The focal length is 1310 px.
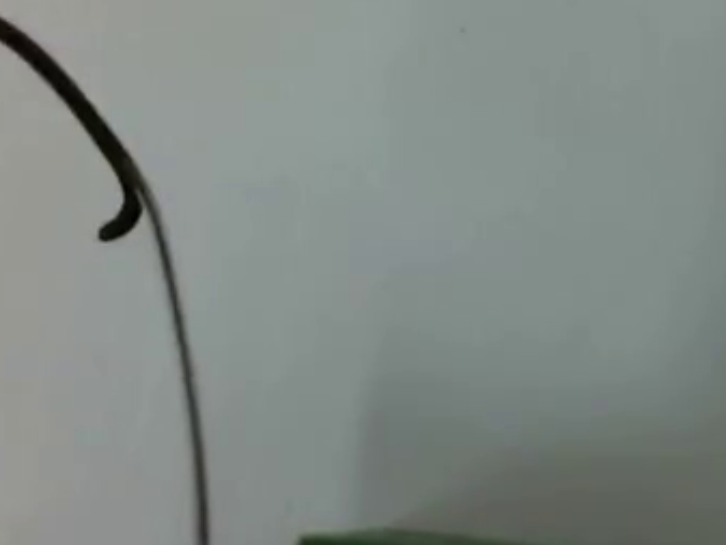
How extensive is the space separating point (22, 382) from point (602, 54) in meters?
0.081

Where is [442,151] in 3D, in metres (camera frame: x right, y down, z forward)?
(0.010, -0.015, 0.162)

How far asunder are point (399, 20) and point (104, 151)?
4.0 centimetres

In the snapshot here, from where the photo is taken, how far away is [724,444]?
0.150 meters

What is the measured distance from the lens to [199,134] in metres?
0.167

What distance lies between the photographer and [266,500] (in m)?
0.156

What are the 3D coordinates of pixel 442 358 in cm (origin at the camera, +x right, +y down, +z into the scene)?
(0.9, 1.0, 15.7)

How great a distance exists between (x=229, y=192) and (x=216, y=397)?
25 mm

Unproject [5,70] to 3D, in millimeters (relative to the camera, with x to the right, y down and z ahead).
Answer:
(-44, -25, 172)

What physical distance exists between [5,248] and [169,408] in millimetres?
29

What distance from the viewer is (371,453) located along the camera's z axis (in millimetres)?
155

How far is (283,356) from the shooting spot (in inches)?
6.27

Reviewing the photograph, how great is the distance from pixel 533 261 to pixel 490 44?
0.028 m

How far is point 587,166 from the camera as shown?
0.159 metres

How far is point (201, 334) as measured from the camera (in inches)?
6.35

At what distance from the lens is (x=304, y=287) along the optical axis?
16.1cm

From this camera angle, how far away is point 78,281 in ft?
0.540

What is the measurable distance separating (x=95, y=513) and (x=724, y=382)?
7.6 centimetres
